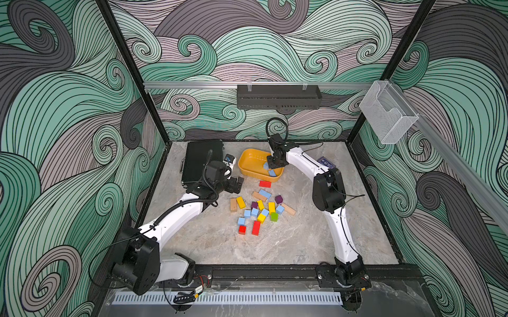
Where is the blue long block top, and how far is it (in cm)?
(265, 193), 98.3 cm
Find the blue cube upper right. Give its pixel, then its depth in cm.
(280, 209), 91.6 cm
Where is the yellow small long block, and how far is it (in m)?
(261, 205), 0.944 m
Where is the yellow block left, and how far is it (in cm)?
(240, 200), 96.0 cm
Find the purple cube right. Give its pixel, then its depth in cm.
(278, 199), 95.1 cm
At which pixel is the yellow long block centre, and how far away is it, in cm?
(271, 207), 93.3 cm
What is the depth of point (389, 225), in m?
0.93
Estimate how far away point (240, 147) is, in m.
1.21
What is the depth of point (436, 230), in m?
0.71
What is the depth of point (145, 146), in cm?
103.9
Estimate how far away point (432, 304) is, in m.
0.70
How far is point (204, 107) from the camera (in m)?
1.09
